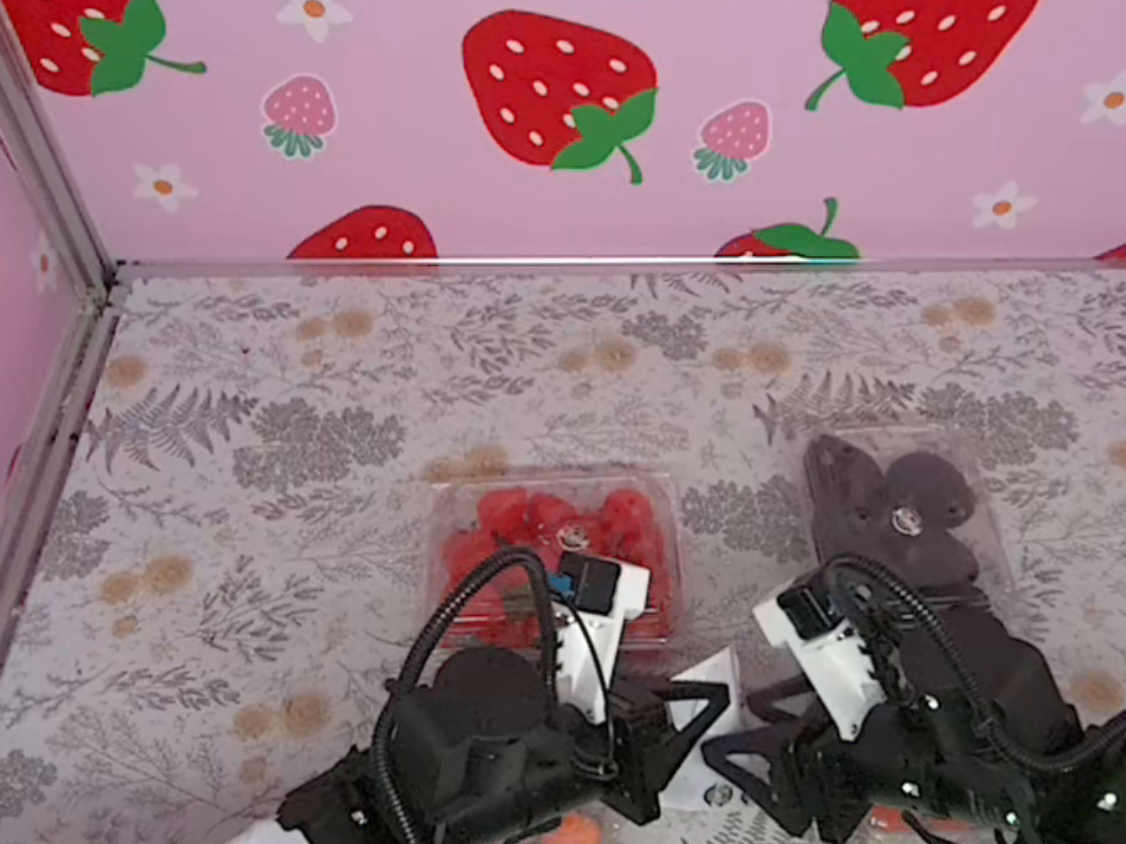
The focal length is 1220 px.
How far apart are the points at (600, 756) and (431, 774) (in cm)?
12.7
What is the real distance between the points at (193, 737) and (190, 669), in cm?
5.8
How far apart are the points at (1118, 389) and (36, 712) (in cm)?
97.4
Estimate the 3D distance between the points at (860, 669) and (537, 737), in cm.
20.7
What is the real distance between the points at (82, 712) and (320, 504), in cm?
24.6
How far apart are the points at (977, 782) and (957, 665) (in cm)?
11.0
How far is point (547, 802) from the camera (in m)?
0.671
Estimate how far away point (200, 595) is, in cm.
100.7
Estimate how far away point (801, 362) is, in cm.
116.7
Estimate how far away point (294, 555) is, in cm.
103.2
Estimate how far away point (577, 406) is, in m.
1.134
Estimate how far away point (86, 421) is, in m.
1.120
